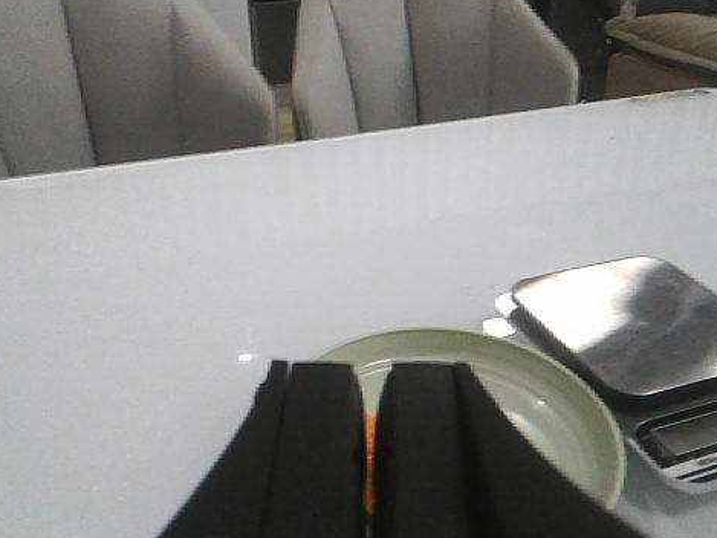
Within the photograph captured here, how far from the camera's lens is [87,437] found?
0.476 meters

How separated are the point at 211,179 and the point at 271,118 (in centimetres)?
30.0

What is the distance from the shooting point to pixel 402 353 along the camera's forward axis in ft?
1.688

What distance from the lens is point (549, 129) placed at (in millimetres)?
969

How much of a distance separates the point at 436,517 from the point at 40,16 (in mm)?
1182

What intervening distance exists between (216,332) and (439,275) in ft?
0.637

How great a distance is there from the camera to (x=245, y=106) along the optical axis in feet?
3.641

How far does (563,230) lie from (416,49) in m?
0.680

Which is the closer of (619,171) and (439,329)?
(439,329)

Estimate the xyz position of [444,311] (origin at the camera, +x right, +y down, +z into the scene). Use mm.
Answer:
(67, 33, 589)

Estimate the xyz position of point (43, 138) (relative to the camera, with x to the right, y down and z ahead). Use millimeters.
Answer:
(-461, -192, 1107)

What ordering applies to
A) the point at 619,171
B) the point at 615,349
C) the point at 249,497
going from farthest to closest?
1. the point at 619,171
2. the point at 615,349
3. the point at 249,497

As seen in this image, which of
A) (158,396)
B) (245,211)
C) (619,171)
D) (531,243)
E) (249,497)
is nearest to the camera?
(249,497)

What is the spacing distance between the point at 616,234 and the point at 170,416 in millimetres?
437

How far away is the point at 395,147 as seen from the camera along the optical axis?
3.032 feet

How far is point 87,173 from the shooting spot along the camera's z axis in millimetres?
866

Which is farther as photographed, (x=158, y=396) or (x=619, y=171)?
(x=619, y=171)

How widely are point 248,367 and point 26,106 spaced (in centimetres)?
74.2

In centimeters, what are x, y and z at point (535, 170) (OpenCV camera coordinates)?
(20.2, -11.2, 84.5)

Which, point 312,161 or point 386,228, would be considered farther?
point 312,161

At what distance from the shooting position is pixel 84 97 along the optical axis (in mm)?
1141

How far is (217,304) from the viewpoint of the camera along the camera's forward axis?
1.997 ft

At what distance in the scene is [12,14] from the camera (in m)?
1.068
